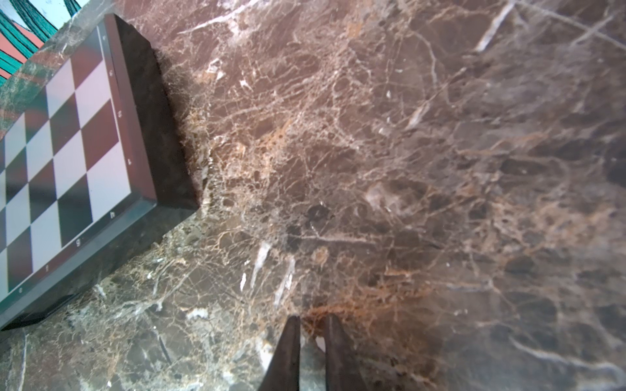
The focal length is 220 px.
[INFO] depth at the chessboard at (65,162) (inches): 5.6
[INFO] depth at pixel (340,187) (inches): 4.2
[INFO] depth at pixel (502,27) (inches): 3.6
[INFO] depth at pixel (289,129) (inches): 4.8
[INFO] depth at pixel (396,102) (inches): 4.0
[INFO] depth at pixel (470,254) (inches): 3.3
